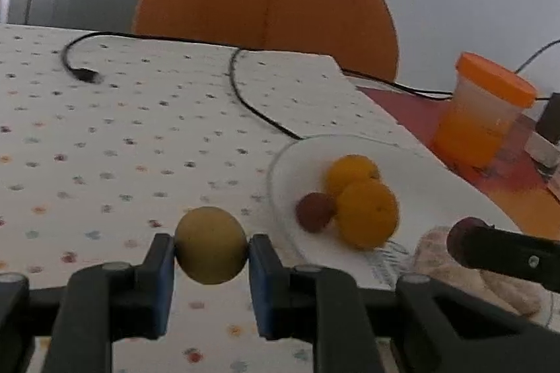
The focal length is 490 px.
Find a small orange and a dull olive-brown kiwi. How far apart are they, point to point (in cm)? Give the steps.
Small orange: pixel (368, 211), depth ≈ 28.3 cm
Dull olive-brown kiwi: pixel (210, 237), depth ≈ 14.3 cm
Difference in the image plane ≈ 9.4 cm
Depth difference = 28.3 - 14.3 = 14.0 cm
Total distance = √(difference in the image plane² + depth difference²) = √(9.4² + 14.0²) = 16.9 cm
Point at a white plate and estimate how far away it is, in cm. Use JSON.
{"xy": [430, 193], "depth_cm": 35.3}
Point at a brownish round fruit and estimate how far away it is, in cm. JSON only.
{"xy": [317, 208], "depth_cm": 29.6}
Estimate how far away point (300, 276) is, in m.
0.106
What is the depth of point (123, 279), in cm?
10.2
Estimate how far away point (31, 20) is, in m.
1.589
